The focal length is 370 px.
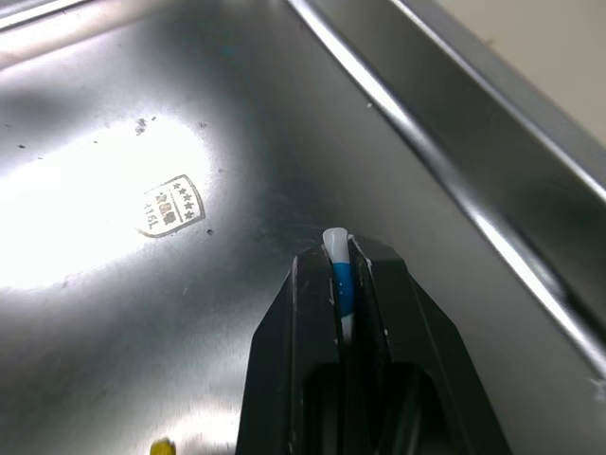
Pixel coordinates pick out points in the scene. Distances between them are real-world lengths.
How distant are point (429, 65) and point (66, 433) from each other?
0.148 m

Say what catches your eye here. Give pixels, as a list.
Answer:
- blue-white capsule (341, 285)

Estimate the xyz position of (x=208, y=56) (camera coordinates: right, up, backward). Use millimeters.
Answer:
(-40, 72, -154)

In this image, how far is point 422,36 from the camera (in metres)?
0.123

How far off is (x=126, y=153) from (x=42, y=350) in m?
0.068

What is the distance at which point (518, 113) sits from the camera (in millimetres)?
104

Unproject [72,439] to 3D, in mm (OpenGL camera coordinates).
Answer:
(-57, -52, -90)

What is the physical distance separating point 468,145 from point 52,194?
13.7 cm

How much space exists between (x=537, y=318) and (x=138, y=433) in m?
0.108

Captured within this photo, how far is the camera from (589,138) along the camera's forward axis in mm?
99

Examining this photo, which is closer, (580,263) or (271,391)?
(271,391)

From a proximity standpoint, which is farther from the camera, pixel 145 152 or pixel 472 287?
pixel 145 152

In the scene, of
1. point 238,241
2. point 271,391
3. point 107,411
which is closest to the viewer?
point 271,391

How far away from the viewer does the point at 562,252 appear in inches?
3.84

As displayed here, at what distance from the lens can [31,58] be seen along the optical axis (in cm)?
15.9

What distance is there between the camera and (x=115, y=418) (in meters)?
0.092

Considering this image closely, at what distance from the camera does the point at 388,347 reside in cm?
6.2

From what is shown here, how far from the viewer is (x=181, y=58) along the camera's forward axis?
154 mm
